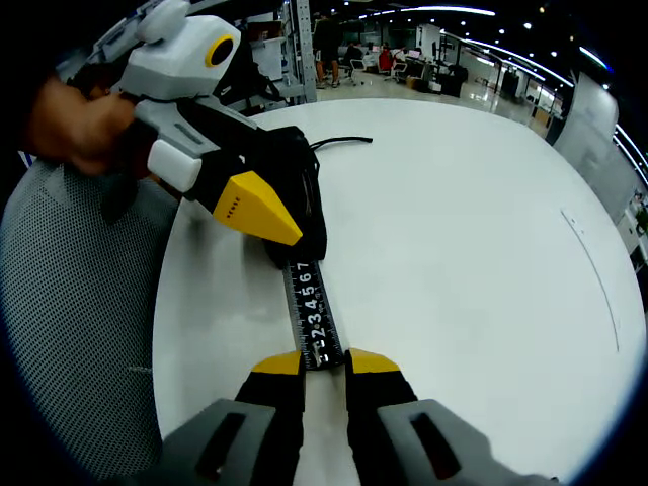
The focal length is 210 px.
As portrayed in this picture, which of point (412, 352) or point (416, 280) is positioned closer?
point (412, 352)

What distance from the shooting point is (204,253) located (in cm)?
17.7

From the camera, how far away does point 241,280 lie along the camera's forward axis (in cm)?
15.9

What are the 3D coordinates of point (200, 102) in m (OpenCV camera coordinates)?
(-0.100, -0.115, 0.117)

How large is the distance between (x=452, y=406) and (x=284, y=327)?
5.14 inches

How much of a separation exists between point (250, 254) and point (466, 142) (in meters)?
0.397

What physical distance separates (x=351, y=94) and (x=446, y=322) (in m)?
3.651

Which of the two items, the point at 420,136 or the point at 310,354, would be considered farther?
the point at 420,136

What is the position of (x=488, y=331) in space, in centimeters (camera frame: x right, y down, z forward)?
(12.4, 6.4, 12.2)

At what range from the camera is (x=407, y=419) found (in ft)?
0.156

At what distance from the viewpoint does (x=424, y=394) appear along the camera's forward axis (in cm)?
10.4

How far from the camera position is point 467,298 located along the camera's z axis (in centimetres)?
14.0

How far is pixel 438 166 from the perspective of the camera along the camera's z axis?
0.242m

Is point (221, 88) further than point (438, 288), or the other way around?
point (221, 88)

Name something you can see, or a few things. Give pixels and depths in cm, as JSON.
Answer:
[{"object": "case", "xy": [300, 191], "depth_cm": 12.3}]

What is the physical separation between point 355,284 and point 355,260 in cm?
2.0

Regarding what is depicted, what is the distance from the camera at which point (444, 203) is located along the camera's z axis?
20.1 centimetres

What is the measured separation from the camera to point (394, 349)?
12.4cm
